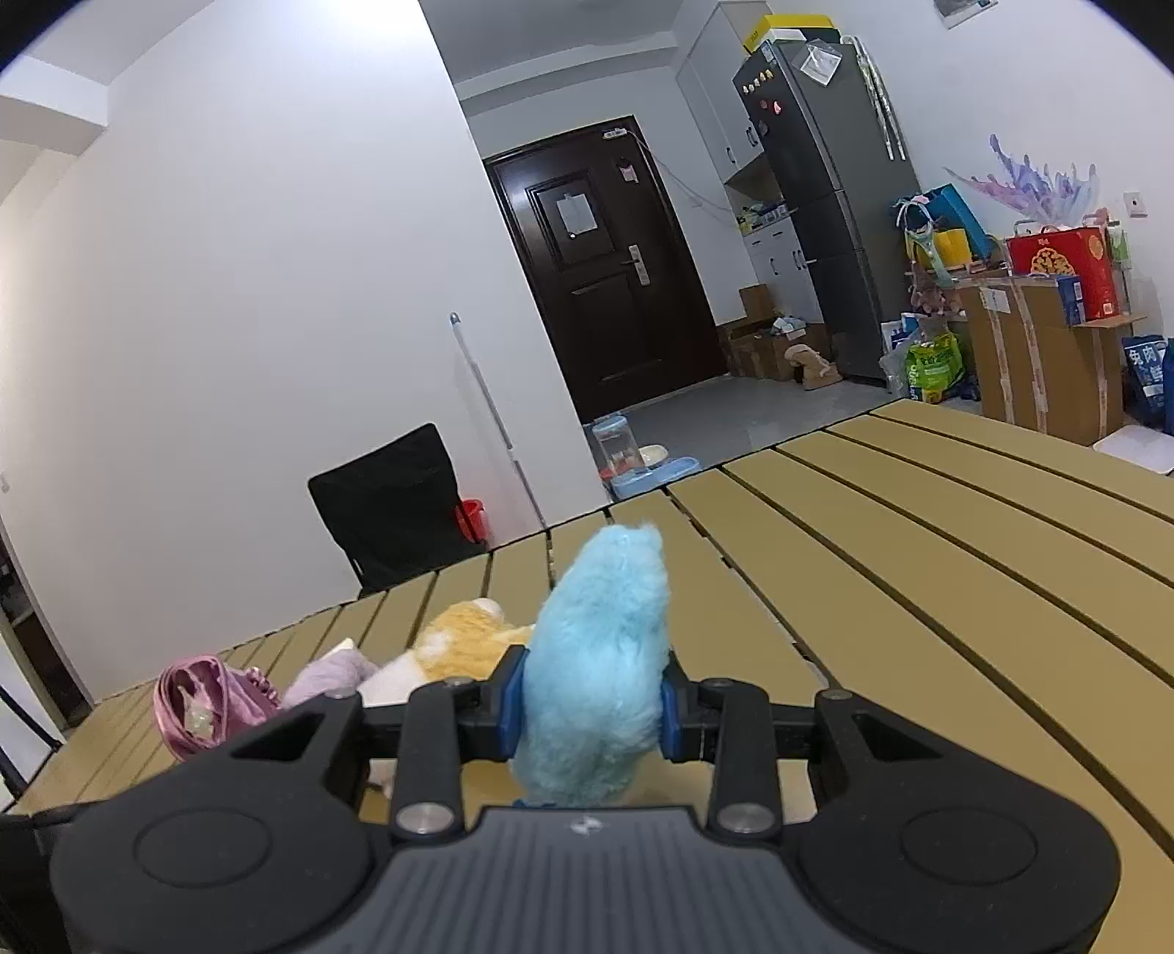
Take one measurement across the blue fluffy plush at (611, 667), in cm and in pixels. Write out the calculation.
Physical size ≈ 3.1 cm
Edges: (525, 655), (662, 675)
Size in pixels = sqrt((662 - 525)^2 + (675 - 655)^2) = 138 px
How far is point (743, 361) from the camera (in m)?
3.599
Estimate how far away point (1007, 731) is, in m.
0.146
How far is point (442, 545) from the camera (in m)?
1.267
